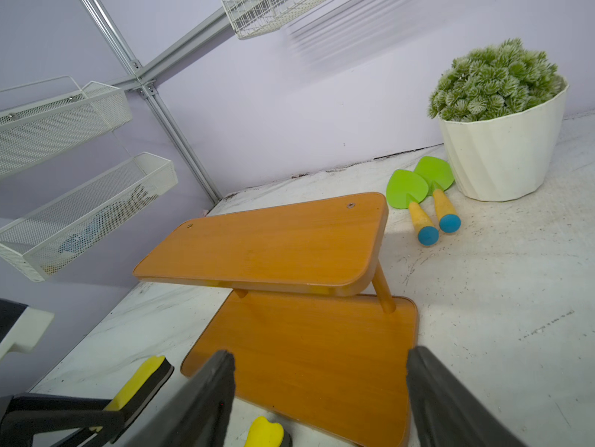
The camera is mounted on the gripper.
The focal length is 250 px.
Query: For alignment with the green plant, how should the TCP move across and up or down in its own frame? Use a full sentence.
Result: Move the gripper 0.208 m to the right and 0.092 m up.
Query: How much further along its pointing direction must the tool tip go to reach the level of the green plant? Tell me briefly.
Result: Looks like 0.261 m.
